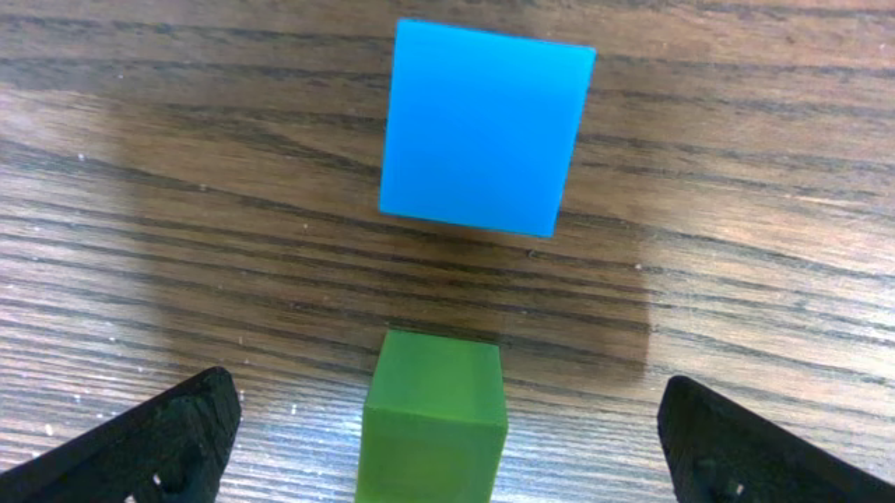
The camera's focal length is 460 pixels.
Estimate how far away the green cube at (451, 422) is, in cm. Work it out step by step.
Actual size ≈ 2.6 cm
Edge pixels: (362, 414), (508, 428)
Apparent size = sqrt((508 - 362)^2 + (428 - 414)^2) = 147 px
Depth = focal length * actual size / apparent size = 460 * 2.6 / 147 = 8.1 cm
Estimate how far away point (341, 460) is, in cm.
11.7
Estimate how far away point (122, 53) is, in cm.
8.5
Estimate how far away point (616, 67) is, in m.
0.084
